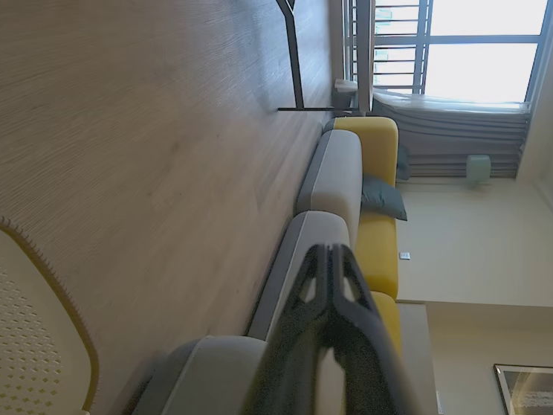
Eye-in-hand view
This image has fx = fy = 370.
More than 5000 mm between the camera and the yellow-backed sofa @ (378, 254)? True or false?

False.

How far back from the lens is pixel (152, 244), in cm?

87.2 cm.

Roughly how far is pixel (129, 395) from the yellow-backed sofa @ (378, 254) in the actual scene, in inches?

75.9 in.

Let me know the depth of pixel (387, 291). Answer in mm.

2291 mm.

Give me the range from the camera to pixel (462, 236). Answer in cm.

301.0 cm.

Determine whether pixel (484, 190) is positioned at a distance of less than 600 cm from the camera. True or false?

True.

